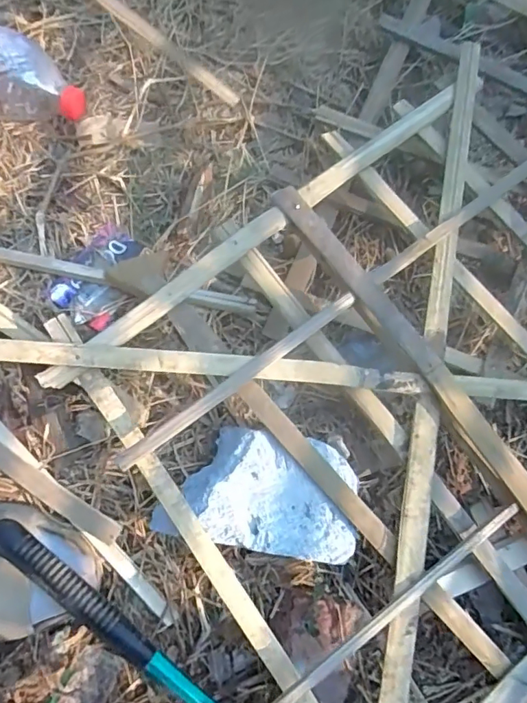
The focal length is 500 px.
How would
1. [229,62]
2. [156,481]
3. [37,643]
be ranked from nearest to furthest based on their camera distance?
[156,481], [37,643], [229,62]

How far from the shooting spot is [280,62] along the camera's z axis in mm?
603

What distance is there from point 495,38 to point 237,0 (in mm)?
321

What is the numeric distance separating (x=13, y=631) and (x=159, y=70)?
1.979ft

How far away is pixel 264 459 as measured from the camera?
0.435 m

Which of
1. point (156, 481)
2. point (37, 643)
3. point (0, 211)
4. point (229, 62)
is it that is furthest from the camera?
point (229, 62)

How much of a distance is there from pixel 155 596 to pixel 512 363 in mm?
425

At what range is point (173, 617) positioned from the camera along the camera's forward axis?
1.552 ft

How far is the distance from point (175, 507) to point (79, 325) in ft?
0.689

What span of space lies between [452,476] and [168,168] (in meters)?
0.455

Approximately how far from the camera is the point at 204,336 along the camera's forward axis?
452 millimetres

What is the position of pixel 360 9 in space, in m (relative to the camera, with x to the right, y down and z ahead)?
(0.121, -0.424, 0.623)

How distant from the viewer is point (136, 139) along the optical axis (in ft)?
1.871

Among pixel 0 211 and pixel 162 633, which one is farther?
pixel 0 211

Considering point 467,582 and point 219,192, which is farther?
point 219,192

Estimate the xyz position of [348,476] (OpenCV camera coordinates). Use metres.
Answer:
(0.075, 0.109, 0.438)

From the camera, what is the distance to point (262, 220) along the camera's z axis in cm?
47.5

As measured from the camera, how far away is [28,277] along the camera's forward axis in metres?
0.514

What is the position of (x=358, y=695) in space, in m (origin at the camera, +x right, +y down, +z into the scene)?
(0.086, 0.311, 0.453)

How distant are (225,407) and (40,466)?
182 mm

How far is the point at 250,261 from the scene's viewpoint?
1.571ft

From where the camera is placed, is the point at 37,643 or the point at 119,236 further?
the point at 119,236

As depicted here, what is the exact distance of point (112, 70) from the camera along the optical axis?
0.603 metres
